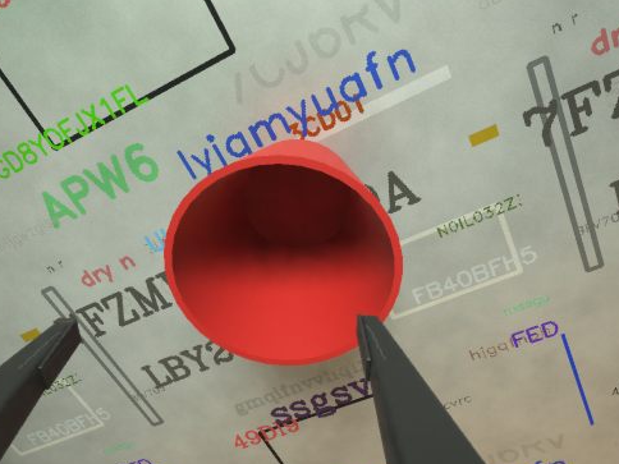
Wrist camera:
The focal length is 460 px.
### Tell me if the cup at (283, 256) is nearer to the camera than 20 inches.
Yep

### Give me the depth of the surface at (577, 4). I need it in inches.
~8.0 inches

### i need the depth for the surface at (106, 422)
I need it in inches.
~12.7 inches

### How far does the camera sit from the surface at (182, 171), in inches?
~9.5 inches

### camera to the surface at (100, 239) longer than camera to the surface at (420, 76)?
Yep

